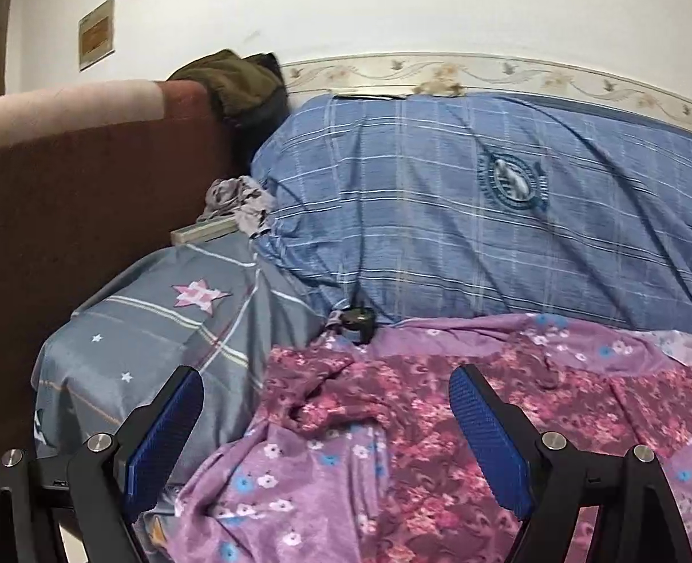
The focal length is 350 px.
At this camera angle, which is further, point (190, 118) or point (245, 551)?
point (190, 118)

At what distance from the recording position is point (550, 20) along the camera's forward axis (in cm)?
66.1

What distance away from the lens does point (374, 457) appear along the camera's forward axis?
0.426 meters

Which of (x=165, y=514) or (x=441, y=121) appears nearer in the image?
(x=165, y=514)

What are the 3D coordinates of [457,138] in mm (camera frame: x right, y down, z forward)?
(236, -295, 679)

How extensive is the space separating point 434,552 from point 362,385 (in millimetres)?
276

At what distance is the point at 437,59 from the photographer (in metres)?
0.812

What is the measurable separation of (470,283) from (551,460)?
0.670 meters

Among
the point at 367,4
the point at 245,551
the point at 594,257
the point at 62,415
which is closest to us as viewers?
the point at 245,551

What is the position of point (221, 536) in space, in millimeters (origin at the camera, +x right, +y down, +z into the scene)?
(-138, 297, 316)

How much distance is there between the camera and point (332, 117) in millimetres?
769

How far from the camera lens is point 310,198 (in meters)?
0.790

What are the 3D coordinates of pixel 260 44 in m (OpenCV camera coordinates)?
(-0.261, -0.754, 0.937)

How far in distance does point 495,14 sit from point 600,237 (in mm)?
651

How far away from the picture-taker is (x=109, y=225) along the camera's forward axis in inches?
23.59

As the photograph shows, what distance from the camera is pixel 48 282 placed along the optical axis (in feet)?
1.579

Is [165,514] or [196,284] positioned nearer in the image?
[165,514]

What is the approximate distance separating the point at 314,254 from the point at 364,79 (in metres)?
0.536

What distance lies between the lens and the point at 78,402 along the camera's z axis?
40.5 cm

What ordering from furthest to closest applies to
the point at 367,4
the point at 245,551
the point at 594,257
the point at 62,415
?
the point at 367,4
the point at 594,257
the point at 62,415
the point at 245,551

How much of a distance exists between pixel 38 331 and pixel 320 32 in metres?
1.051

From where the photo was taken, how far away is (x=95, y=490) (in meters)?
0.052

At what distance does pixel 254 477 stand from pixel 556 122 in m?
0.836
